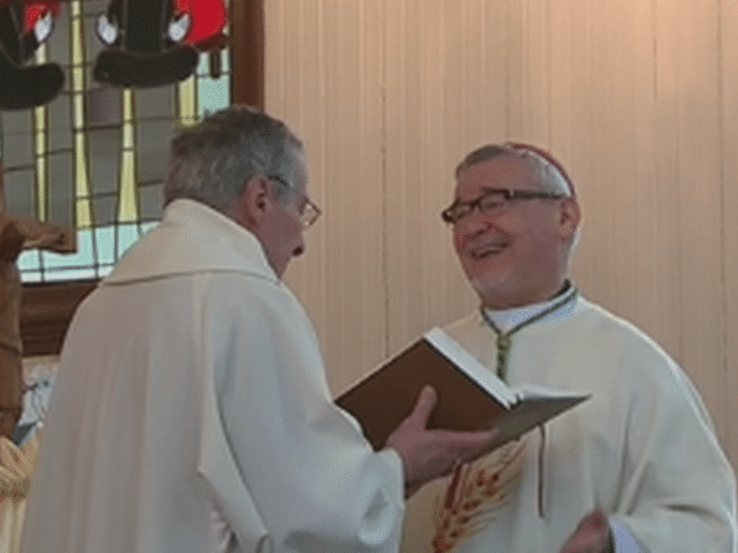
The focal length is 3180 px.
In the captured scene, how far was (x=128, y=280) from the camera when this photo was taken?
5.84 meters

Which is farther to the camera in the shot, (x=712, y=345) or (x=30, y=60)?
(x=30, y=60)

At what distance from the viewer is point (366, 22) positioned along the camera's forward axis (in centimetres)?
1186

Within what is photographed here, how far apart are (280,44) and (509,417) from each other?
5874mm

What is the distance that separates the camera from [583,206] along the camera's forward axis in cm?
1132

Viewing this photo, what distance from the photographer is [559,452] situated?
23.3 feet

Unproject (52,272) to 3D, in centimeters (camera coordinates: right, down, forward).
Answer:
(-127, -2, 1276)

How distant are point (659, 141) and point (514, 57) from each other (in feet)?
2.15

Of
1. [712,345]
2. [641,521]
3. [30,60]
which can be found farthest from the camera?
[30,60]

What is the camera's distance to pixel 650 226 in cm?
1125

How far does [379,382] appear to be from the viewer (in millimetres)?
6496

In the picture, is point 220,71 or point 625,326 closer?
point 625,326

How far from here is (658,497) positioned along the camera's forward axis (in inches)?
270

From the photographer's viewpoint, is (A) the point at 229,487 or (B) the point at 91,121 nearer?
(A) the point at 229,487

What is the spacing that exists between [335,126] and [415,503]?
4606mm

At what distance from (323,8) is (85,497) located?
252 inches

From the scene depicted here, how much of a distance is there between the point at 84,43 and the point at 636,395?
6275mm

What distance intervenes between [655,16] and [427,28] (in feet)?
2.91

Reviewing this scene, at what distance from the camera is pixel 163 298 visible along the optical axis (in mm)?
5728

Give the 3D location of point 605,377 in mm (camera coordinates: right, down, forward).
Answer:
(538, 231, 7255)

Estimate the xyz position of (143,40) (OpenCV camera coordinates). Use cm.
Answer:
(-91, -95, 1281)

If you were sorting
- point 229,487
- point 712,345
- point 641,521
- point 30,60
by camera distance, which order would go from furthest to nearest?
point 30,60 → point 712,345 → point 641,521 → point 229,487

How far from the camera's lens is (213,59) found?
1260 centimetres
